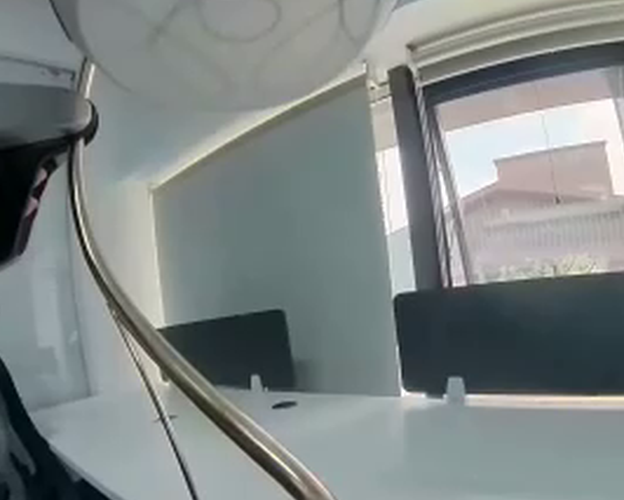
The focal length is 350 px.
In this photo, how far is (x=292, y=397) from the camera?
3.051ft

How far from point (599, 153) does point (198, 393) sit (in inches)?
49.45

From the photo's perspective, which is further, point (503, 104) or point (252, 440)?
point (503, 104)

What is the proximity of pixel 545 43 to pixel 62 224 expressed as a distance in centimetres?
194.3

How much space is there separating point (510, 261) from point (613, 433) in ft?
2.385

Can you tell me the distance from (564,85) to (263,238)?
1.110 m

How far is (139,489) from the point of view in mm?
449

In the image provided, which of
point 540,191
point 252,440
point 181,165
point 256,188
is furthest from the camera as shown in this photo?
point 181,165

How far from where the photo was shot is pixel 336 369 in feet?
3.600

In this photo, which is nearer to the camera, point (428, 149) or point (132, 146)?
point (428, 149)

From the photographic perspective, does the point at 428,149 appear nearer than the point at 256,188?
Yes

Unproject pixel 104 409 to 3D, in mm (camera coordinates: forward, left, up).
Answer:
(1081, 743, -507)

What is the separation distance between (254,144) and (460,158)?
75.2 cm

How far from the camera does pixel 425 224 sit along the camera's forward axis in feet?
3.483

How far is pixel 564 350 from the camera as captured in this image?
539 mm

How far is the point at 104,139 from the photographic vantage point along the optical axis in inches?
68.68

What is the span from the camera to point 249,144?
4.670ft

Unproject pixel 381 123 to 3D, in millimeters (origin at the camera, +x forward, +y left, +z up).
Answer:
(1149, -211, 412)

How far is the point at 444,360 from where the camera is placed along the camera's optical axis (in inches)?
27.28

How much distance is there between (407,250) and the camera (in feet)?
3.574

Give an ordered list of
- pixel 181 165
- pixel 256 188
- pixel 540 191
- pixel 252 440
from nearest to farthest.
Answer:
pixel 252 440 < pixel 540 191 < pixel 256 188 < pixel 181 165

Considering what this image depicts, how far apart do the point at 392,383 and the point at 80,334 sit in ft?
4.580

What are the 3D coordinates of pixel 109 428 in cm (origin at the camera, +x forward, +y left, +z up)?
(83.4, 57.3, -44.8)
